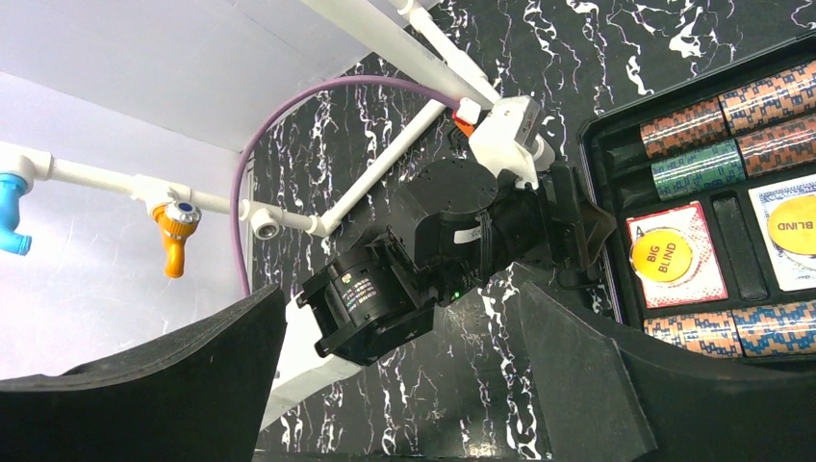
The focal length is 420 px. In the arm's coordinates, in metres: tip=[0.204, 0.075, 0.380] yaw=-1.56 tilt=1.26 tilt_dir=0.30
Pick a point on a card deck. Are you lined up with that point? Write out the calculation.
Card deck: pixel (698, 288)
Spot straight below the gripper: (644, 327)
Offset right in the image ≈ 0.055 m
Offset up in the image ≈ 0.030 m
Image right, in the arm's axes = (cos(yaw), sin(yaw)) = (cos(-1.56), sin(-1.56)) = (0.011, -1.000)
Image up, in the arm's axes = (-sin(yaw), cos(yaw)) = (1.000, 0.011)
Move = offset right × image right + offset up × image up = 0.055 × (0.011, -1.000) + 0.030 × (1.000, 0.011) = (0.031, -0.055) m
Target = tip + move = (0.204, 0.075) + (0.031, -0.055) = (0.235, 0.020) m
Length of the move = √(0.031² + (-0.055)²) = 0.063 m
Lined up (within 0.02 m)? 0.063 ≥ 0.02, so no
